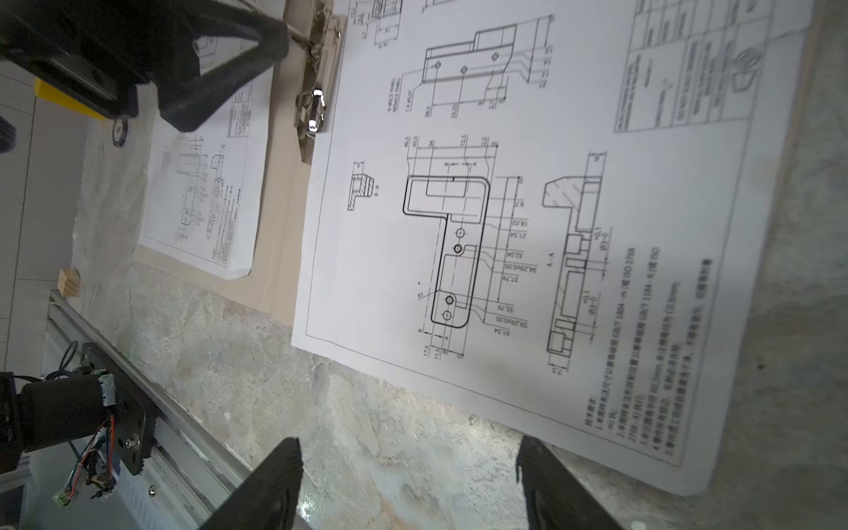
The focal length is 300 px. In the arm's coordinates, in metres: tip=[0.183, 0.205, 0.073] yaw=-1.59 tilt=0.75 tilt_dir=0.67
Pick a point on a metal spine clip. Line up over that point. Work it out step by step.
Metal spine clip: at (317, 92)
Where the gripper would land: (469, 399)
Offset right in the picture ≈ -0.101 m
Offset up in the picture ≈ 0.180 m
Picture right, in the arm's axes = (cos(yaw), sin(yaw)) = (cos(-1.59), sin(-1.59)) = (-0.019, -1.000)
Picture up, in the arm's axes = (-sin(yaw), cos(yaw)) = (1.000, -0.019)
Move = offset right × picture right + offset up × picture up = -0.101 × (-0.019, -1.000) + 0.180 × (1.000, -0.019) = (0.182, 0.098) m
Goal = tip + move = (0.183, 0.205) + (0.182, 0.098) = (0.365, 0.303) m
Distance to move = √(0.182² + 0.098²) = 0.207 m
Already lined up (within 0.02 m)? 0.207 ≥ 0.02, so no
